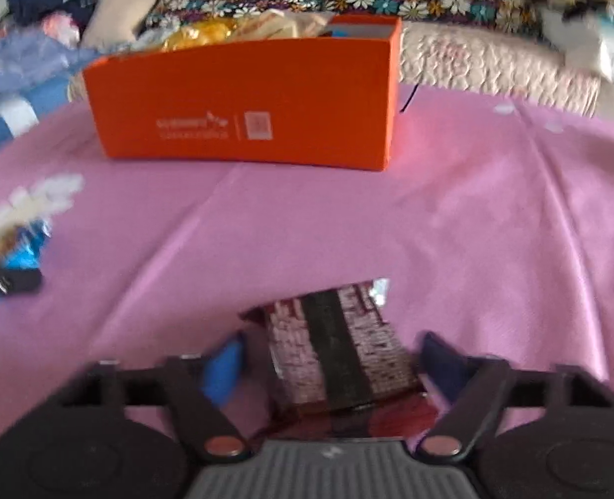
* **sensor-to-spot at pixel (77,40) distance:** 128.3 centimeters
* **the spot at pixel (376,429) observed depth:** 10.5 centimeters
* **which farther the spot at pixel (357,127) vs the spot at pixel (153,140):** The spot at pixel (153,140)
* **the spot at pixel (276,205)–the spot at pixel (77,40) distance:** 175.3 centimeters
* **distance between the spot at pixel (153,140) and the spot at pixel (187,3):** 125.3 centimeters
* **direct distance the spot at pixel (376,429)–the spot at pixel (292,460):** 6.1 centimeters
